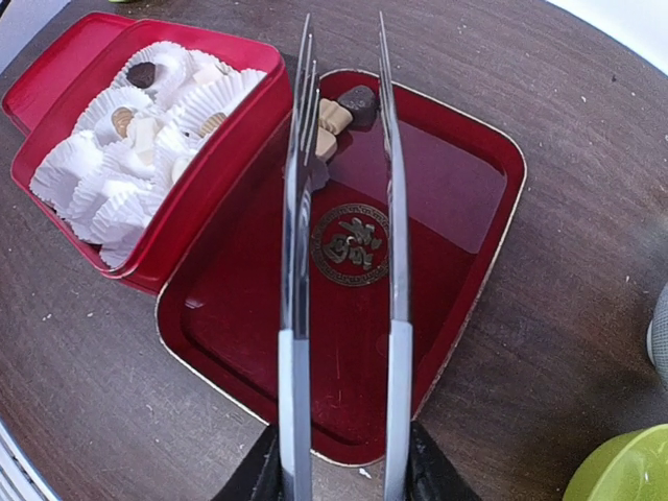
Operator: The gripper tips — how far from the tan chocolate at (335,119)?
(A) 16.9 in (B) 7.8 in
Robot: (B)
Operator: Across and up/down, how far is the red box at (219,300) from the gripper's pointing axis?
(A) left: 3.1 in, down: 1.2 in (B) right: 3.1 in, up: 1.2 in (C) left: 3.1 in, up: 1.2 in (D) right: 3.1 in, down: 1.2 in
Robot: (A)
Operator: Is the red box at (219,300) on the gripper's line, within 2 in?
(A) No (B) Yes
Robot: (A)
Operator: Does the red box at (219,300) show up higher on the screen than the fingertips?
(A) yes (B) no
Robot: (A)
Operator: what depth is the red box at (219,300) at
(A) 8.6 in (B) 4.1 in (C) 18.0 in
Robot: (A)
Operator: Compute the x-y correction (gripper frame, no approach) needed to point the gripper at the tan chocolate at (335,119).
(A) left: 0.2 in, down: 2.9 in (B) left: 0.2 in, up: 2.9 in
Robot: (B)
